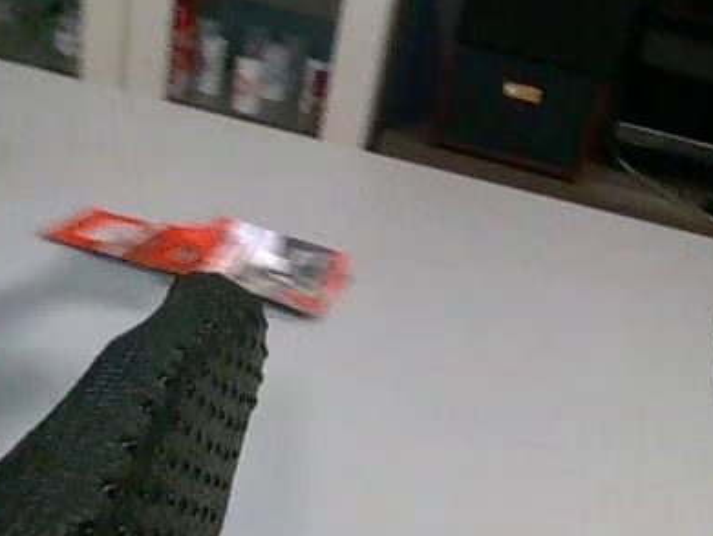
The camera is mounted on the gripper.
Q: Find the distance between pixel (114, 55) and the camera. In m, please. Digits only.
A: 1.06
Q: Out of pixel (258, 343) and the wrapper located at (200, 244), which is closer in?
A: pixel (258, 343)
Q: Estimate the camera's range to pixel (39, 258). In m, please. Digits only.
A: 0.37
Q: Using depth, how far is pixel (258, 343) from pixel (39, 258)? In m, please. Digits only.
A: 0.30
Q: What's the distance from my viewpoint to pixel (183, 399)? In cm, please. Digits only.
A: 8
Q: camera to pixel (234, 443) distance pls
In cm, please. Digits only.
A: 9
